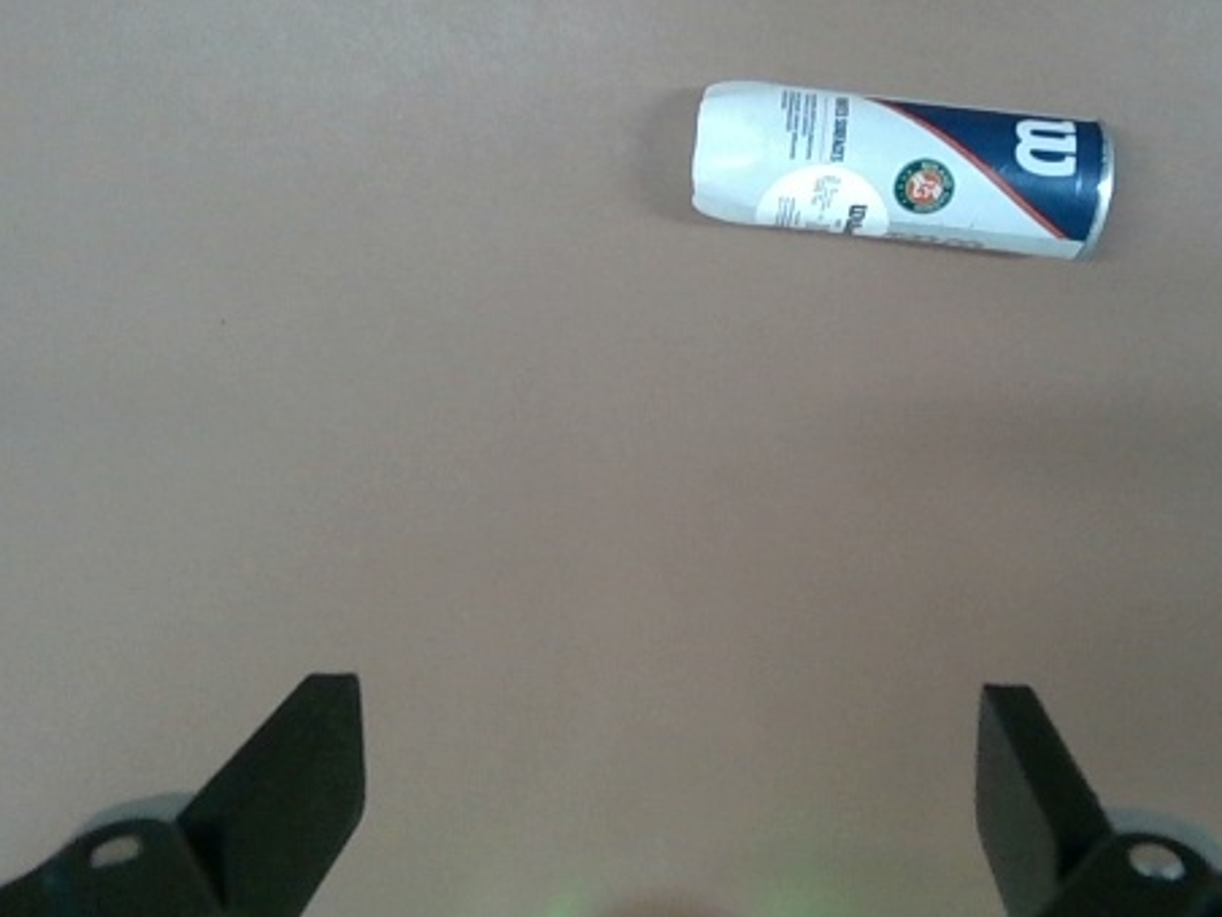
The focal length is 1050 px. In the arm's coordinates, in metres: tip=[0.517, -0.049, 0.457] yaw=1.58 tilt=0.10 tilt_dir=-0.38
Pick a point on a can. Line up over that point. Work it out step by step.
Can: pixel (788, 158)
Going straight down, the gripper lands at: (749, 313)
Offset right in the picture ≈ 0.023 m
Offset up in the picture ≈ 0.090 m
Picture right, in the arm's axes = (cos(yaw), sin(yaw)) = (cos(1.58), sin(1.58)) = (-0.009, 1.000)
Picture up, in the arm's axes = (-sin(yaw), cos(yaw)) = (-1.000, -0.009)
Move = offset right · picture right + offset up · picture up = 0.023 · (-0.009, 1.000) + 0.090 · (-1.000, -0.009) = (-0.090, 0.022) m
Goal = tip + move = (0.517, -0.049) + (-0.090, 0.022) = (0.427, -0.027) m
Length of the move = √((-0.090)² + 0.022²) = 0.093 m
Lined up already (within 0.02 m)? 0.093 ≥ 0.02, so no
